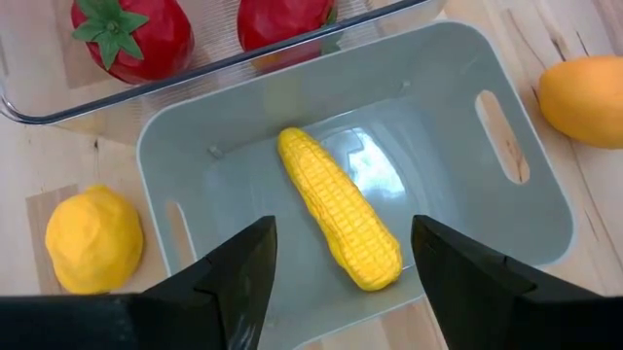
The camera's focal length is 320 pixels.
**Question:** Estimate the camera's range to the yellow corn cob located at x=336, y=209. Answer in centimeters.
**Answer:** 19.5 cm

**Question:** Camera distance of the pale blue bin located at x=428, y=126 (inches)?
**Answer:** 9.3 in

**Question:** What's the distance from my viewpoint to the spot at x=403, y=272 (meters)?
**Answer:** 0.214 m

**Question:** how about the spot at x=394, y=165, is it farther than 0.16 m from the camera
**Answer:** yes

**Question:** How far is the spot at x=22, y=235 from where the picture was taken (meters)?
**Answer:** 0.223 m

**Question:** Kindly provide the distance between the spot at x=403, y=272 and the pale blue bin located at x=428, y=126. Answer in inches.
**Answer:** 4.3 in

